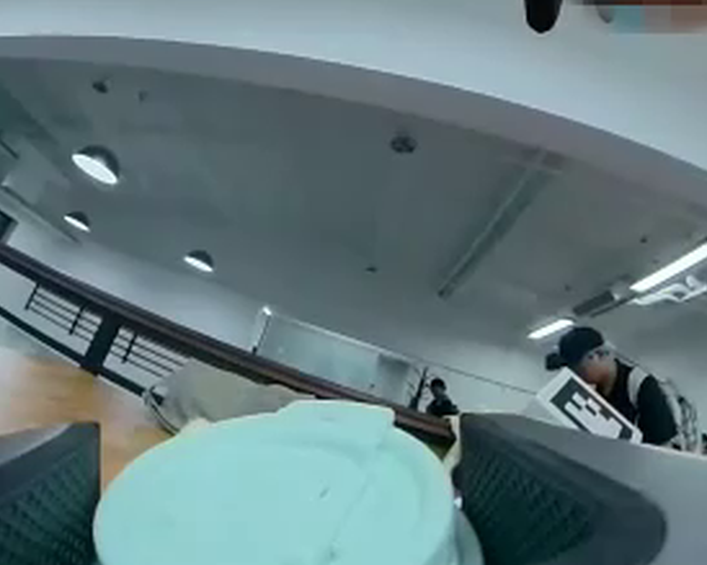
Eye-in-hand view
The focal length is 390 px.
Work out which of the spot at (390, 37) and the spot at (138, 261) is closer to the camera.
A: the spot at (138, 261)
B: the spot at (390, 37)
=> B
Work out which of the spot at (556, 168) and the spot at (199, 63) is closer to the camera.
A: the spot at (199, 63)
B: the spot at (556, 168)
=> A
Work out which of the spot at (3, 42) and the spot at (179, 246) is closer to the camera.
A: the spot at (3, 42)
B: the spot at (179, 246)
=> A
Calculate the distance from the spot at (3, 42) to the spot at (138, 261).
A: 1.17m
B: 0.58m
C: 4.84m
D: 2.38m
=> C
So how far away from us is the spot at (192, 310) in this picture?
A: 11.11m
B: 5.92m
=> B
how far between the spot at (390, 37) and the spot at (199, 63)
A: 3.18m
B: 0.89m
C: 1.69m
=> B
